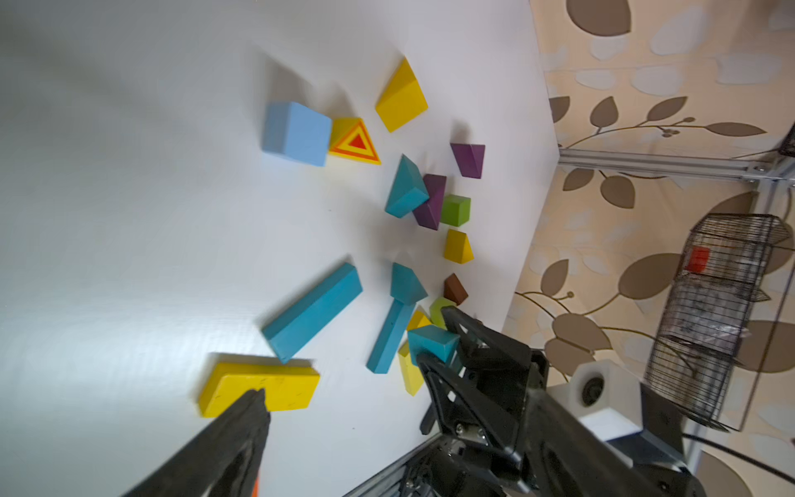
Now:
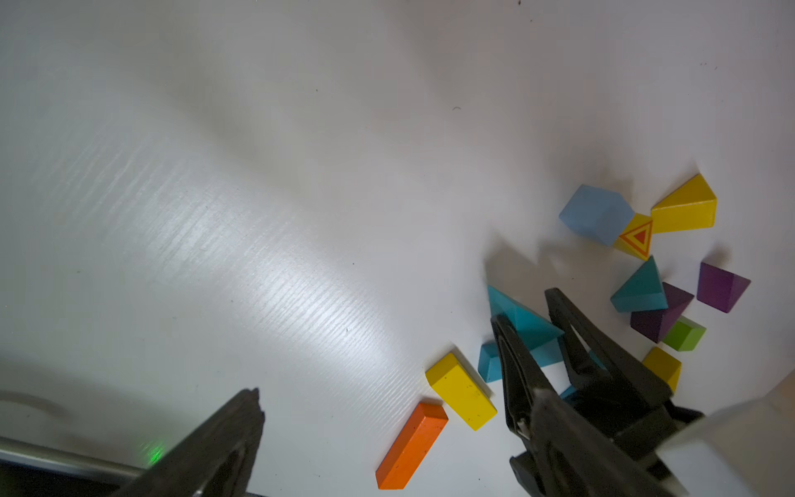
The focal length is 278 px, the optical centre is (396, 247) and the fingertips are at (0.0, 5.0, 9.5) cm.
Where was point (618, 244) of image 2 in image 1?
[339, 158]
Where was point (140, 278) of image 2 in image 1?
out of view
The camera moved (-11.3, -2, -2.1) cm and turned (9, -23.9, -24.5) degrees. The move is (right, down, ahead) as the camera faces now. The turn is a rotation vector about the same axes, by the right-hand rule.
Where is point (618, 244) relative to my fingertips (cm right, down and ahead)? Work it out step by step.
In image 1: (339, 158)
Lens distortion: small
Corrected for the turn = (339, 158) rotated by (-9, 23.9, 24.5) degrees = (486, 211)
Parallax in x = 486 - 618 = -132 px
Pixels from centre = 486 - 396 = 90 px
Depth = (focal length · move right - pixels from centre · move ahead) / parallax = (278 · (-11.3) - 90 · (-2.1)) / (-132) = (-3141.4 - (-189)) / (-132) = -2952.4 / (-132) = 22.4 cm
Right of the camera = (x - centre x) · depth / focal length = (618 - 396) · 22.4 / 278 = 17.9 cm
Down from the camera = (y - centre y) · depth / focal length = (244 - 247) · 22.4 / 278 = -0.2 cm
From the fingertips = (right, down, depth) - fingertips = (17.9, -0.2, 22.4) - (0.0, 5.0, 9.5) = (17.9, -5.2, 12.9) cm
Is that point where the fingertips would close? no
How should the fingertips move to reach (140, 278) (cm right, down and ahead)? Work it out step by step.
In image 1: out of view, so can't triangulate
Depth ≈ 15.0 cm
Right of the camera ≈ -13.9 cm
Down from the camera ≈ 1.5 cm
From the fingertips = (right, down, depth) - fingertips = (-13.9, 1.5, 15.0) - (0.0, 5.0, 9.5) = (-13.9, -3.5, 5.5) cm
Is that point where the fingertips would close? no
